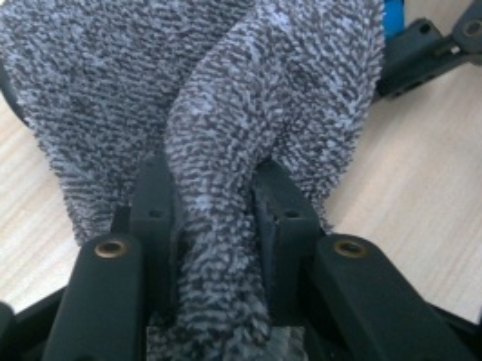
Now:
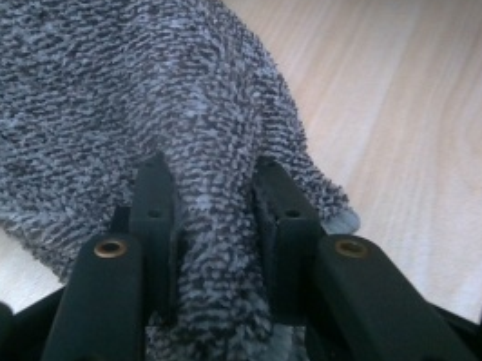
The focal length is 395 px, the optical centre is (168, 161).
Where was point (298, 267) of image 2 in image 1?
on the gripper
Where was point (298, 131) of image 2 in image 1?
moved
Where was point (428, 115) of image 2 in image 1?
out of view
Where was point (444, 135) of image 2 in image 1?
out of view
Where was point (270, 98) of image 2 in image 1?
moved
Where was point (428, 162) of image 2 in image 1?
out of view
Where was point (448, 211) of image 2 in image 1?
out of view
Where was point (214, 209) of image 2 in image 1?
moved
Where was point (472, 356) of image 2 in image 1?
on the gripper
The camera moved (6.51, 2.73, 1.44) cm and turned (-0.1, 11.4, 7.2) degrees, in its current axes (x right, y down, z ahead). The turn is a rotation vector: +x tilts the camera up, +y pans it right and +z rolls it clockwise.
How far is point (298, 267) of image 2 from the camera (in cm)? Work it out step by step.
Same point in image 1: it moves with the camera, so can't triangulate
Estimated depth ≈ 7.0 cm
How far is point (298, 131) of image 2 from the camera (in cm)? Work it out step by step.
Same point in image 1: it moved, so can't triangulate
Estimated depth ≈ 9.9 cm
